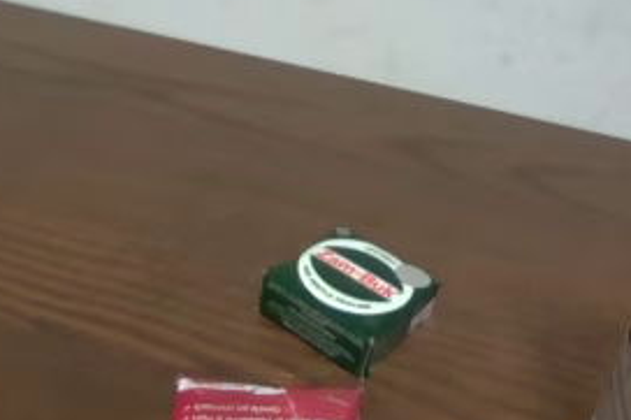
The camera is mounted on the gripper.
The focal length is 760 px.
[request] Estimate the small green box at <349, 298>'s real width, not how big it looks in the image. Give it in millimetres. Just the number.
[reply] 61
